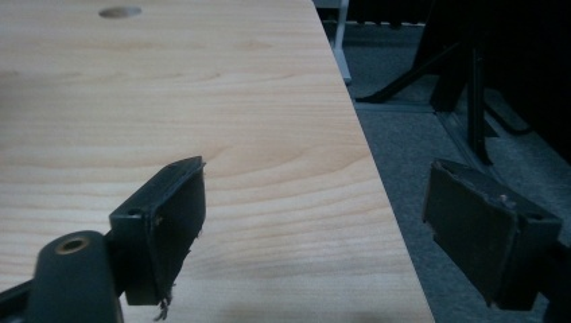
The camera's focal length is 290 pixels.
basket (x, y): no basket in this image
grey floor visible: yes
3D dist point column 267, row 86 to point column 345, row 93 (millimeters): 65
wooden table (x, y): column 167, row 101
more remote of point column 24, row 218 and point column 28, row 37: point column 28, row 37
